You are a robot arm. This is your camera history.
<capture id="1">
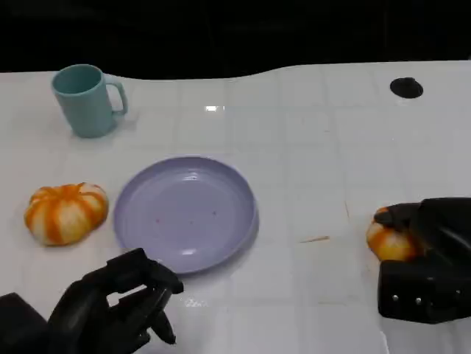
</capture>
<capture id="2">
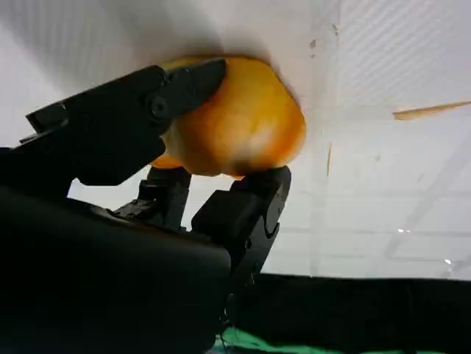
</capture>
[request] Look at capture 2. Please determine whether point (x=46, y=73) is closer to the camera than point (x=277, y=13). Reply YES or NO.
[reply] NO
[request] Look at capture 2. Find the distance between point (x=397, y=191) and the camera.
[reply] 22.5 centimetres
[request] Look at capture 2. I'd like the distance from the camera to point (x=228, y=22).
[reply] 12.6 centimetres
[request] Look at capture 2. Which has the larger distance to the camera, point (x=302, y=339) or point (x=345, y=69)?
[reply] point (x=302, y=339)
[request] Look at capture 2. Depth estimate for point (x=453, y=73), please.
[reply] 13.3 centimetres
